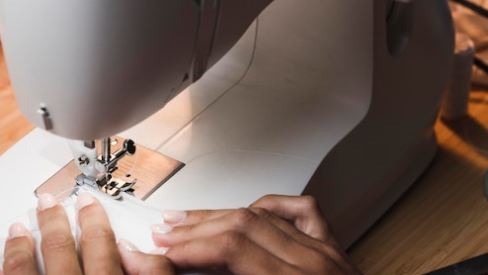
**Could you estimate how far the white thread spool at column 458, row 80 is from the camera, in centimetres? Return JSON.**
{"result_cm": 97.8}

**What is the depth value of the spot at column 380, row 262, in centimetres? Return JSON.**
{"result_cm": 89.6}

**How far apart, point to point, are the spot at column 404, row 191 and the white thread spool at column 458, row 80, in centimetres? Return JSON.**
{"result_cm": 9.2}

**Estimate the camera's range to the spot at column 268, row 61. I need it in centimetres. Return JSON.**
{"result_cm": 88.2}

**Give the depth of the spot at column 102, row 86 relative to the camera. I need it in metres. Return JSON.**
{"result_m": 0.699}

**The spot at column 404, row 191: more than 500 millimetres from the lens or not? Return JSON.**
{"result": true}

